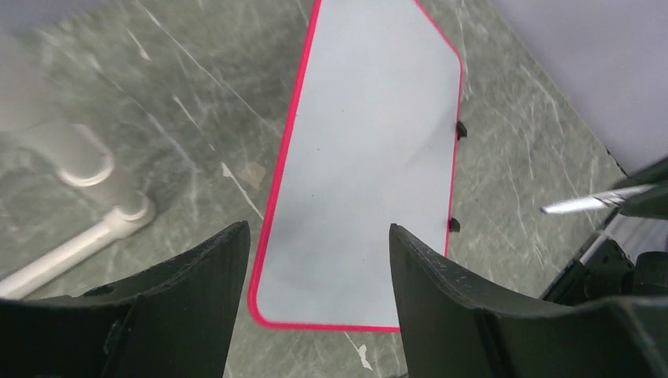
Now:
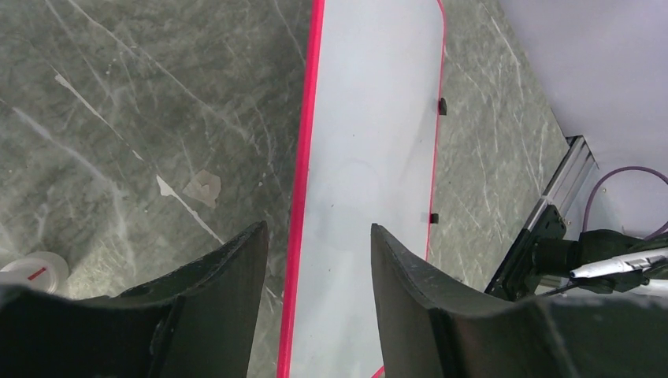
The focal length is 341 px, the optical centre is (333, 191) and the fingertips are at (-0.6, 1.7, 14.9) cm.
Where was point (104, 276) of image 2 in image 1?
[176, 224]
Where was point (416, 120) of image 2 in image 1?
[424, 129]
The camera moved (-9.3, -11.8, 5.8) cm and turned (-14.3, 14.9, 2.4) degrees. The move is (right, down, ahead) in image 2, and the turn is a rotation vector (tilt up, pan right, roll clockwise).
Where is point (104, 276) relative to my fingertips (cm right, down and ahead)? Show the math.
Same point in image 1: (176, 224)
Lens distortion: small
Without the rotation = (176, 224) rotated by (14.3, -14.9, -2.4) degrees = (49, 146)
Shift in y = 146 − 276 = -130 px
Pixels from centre = 146 − 191 = -45 px
Depth = (focal length × move down − pixels from centre × move ahead) / shift = (341 × (-11.8) − (-45) × 5.8) / (-130) = (-4023.8 − (-261)) / (-130) = -3762.8 / (-130) = 28.9 cm
Right of the camera ≈ -19.6 cm
Down from the camera ≈ 7.3 cm
From the fingertips = (right, down, depth) − fingertips = (-19.6, 7.3, 28.9) − (-0.6, 1.7, 14.9) = (-19.0, 5.6, 14.0) cm
Would the fingertips close on that exact spot? no
